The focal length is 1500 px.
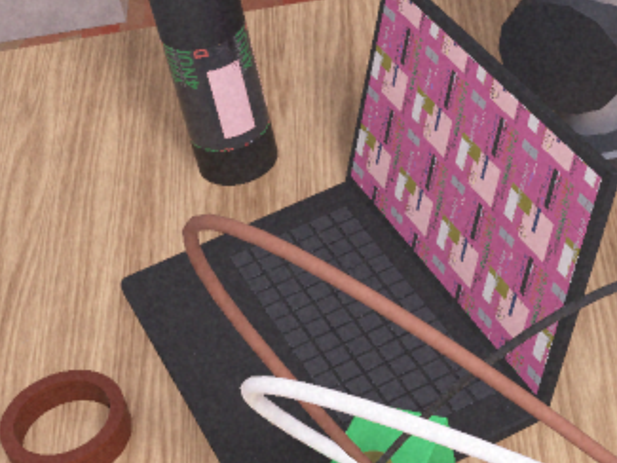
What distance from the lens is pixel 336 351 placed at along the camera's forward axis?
1.170 metres

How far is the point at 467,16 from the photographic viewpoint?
1.515 metres

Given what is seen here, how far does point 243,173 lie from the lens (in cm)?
136.6

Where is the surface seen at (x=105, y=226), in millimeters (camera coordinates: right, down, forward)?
(-184, -4, 1363)

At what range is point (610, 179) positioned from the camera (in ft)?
3.227

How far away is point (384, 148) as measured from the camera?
1.260 m

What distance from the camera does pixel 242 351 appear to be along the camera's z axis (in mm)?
1191

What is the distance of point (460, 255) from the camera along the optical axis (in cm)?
116.6

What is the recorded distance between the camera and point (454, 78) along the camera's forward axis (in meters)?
1.147

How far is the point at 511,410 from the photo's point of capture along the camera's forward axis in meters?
1.093

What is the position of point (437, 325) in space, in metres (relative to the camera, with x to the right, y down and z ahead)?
(0.101, 0.074, 1.172)
